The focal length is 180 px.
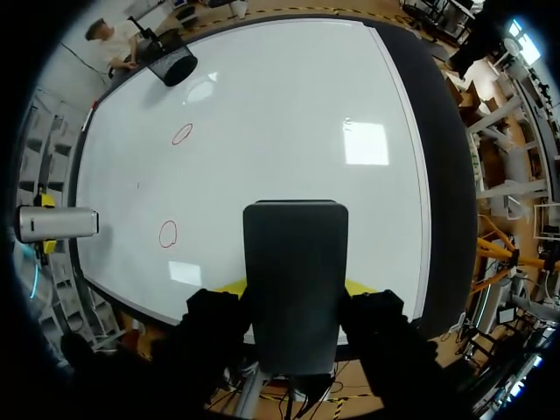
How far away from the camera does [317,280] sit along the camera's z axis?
8.3 centimetres

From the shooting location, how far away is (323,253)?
0.083 m

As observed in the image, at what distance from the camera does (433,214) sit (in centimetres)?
19.9

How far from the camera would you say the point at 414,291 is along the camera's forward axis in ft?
0.650

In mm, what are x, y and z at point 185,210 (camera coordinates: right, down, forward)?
(-148, -1, 226)

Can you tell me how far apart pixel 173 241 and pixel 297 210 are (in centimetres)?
23.1

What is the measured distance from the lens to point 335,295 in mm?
84

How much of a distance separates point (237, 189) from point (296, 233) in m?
0.158

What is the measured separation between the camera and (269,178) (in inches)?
8.55

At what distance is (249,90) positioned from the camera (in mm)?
224

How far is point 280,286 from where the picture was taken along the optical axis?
3.26 inches

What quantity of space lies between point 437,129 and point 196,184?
37.2cm

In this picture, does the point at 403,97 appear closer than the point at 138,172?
Yes

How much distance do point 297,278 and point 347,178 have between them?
15.9 cm

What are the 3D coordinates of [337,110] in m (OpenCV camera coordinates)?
(0.060, -0.133, 0.213)

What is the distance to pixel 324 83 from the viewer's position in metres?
0.216

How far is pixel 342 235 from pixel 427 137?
24.4 centimetres

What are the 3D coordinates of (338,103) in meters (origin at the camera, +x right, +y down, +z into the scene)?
(0.063, -0.145, 0.213)

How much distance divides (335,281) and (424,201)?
0.201 meters

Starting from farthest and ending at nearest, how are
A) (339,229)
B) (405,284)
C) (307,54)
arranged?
1. (307,54)
2. (405,284)
3. (339,229)

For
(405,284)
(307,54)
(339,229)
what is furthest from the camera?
(307,54)

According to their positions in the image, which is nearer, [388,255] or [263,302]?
[263,302]

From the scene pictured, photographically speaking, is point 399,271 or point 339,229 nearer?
point 339,229
